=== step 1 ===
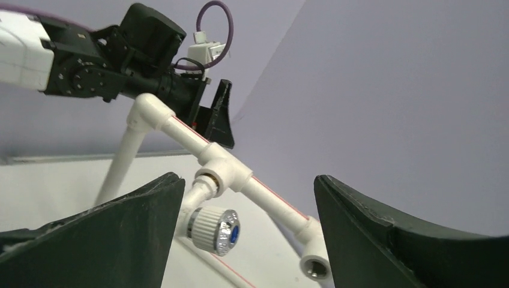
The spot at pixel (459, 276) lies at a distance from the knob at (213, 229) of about 0.189 m.
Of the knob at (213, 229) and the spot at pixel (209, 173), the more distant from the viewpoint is the spot at pixel (209, 173).
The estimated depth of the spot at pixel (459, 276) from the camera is 0.050 m.
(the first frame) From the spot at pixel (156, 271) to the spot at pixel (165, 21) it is 0.299 m.
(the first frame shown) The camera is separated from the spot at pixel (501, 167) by 0.511 m.
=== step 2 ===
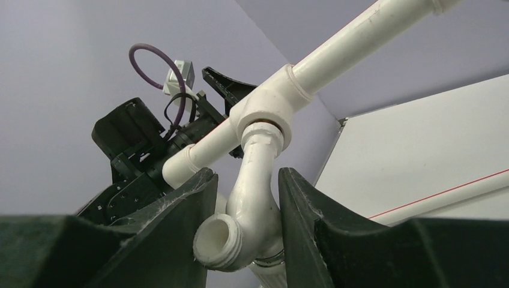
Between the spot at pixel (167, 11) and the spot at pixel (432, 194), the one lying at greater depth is the spot at pixel (167, 11).
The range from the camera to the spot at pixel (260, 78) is 0.770 m.
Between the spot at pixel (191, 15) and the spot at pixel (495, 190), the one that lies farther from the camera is the spot at pixel (191, 15).
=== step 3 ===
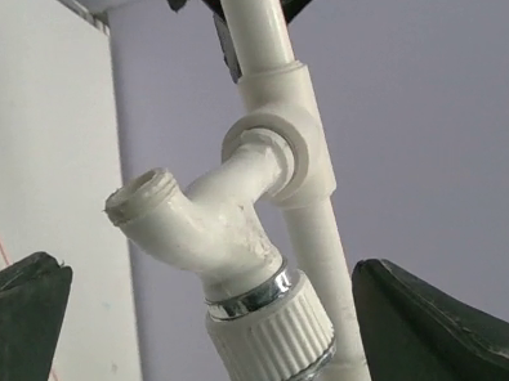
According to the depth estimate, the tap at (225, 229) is 0.160 m from the camera.
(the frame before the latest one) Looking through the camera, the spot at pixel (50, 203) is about 0.457 m away.
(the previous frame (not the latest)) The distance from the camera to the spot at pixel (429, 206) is 0.454 m.
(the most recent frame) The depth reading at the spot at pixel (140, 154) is 0.888 m.
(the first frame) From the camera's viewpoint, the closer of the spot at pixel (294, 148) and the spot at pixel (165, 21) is the spot at pixel (165, 21).
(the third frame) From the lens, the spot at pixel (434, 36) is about 0.749 m away.
